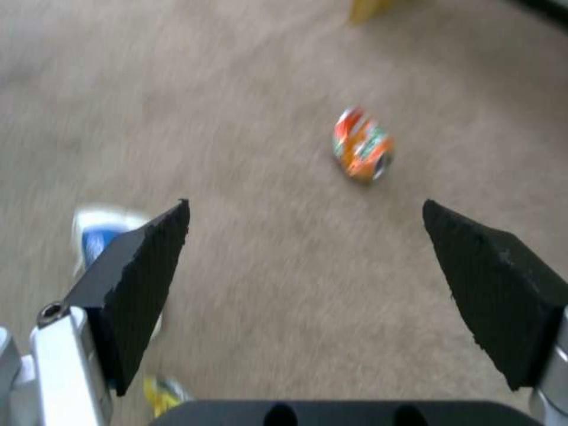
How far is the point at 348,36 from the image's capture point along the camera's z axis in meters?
0.67

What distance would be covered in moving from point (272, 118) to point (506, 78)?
0.58m

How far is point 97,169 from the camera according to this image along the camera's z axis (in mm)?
412

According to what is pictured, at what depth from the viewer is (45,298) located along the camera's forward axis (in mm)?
321

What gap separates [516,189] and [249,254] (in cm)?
47.7

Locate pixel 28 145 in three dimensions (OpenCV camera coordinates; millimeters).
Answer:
(-376, -75, 417)

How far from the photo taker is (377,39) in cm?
68.5

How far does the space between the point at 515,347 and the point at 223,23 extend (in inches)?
27.03

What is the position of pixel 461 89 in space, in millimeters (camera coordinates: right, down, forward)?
(393, -205, 626)

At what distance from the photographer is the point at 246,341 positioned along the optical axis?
1.067 ft

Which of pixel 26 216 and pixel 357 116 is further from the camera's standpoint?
pixel 357 116

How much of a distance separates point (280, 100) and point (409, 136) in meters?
0.25

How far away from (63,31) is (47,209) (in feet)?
1.11

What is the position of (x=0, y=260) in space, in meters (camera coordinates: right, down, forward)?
(-0.334, 0.042, 0.335)

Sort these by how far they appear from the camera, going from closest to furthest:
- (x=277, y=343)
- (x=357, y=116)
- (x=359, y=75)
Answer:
(x=277, y=343) → (x=357, y=116) → (x=359, y=75)

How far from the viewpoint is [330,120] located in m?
0.52

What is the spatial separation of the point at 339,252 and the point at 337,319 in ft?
0.24

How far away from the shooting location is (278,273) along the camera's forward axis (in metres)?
0.37

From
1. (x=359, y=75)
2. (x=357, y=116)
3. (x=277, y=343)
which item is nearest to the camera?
(x=277, y=343)

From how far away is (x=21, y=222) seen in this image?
359 millimetres

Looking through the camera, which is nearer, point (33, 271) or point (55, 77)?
point (33, 271)

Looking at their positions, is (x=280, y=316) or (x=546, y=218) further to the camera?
(x=546, y=218)

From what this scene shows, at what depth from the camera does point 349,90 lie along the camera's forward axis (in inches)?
22.60
